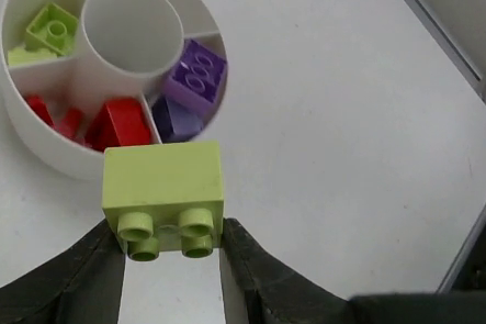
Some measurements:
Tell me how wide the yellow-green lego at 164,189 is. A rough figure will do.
0.03 m.
